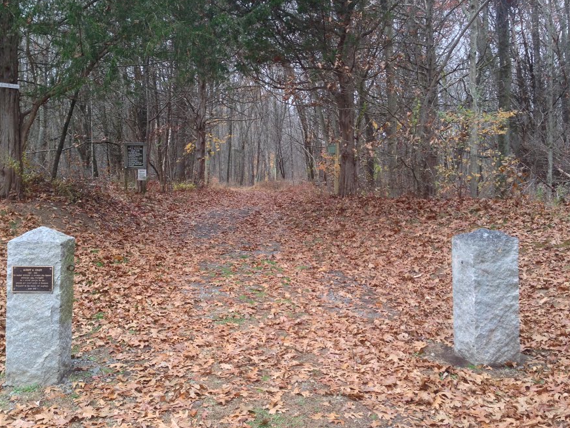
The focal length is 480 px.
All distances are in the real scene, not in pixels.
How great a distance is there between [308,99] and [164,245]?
10.4 meters

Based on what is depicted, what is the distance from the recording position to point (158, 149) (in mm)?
22676

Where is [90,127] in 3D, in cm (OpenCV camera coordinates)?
(-934, -415, 2296)

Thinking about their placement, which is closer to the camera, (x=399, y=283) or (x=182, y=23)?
(x=399, y=283)

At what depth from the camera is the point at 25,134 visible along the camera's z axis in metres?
12.1

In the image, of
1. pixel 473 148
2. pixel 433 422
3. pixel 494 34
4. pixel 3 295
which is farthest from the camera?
pixel 494 34

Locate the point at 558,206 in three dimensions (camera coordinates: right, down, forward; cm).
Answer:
(650, -18, 1173)

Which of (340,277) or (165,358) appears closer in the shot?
(165,358)

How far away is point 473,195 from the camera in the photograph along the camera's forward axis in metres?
15.1

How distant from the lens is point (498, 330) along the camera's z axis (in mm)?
5534

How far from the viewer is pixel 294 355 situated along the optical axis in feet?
19.1

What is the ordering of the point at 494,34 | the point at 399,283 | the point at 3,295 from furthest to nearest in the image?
1. the point at 494,34
2. the point at 399,283
3. the point at 3,295

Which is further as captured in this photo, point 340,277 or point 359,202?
point 359,202

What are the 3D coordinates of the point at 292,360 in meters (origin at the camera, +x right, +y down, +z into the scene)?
(0.08, 1.70, 5.67)

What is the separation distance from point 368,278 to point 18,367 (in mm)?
6262

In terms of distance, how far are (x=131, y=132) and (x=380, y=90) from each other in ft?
46.3

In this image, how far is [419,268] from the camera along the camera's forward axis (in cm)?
944

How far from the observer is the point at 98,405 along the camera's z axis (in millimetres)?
4517

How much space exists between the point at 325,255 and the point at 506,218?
422 centimetres

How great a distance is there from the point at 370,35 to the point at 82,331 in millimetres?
12142

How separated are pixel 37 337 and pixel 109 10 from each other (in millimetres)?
8635

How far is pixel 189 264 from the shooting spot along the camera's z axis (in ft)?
34.5

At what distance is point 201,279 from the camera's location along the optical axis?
9.28 meters
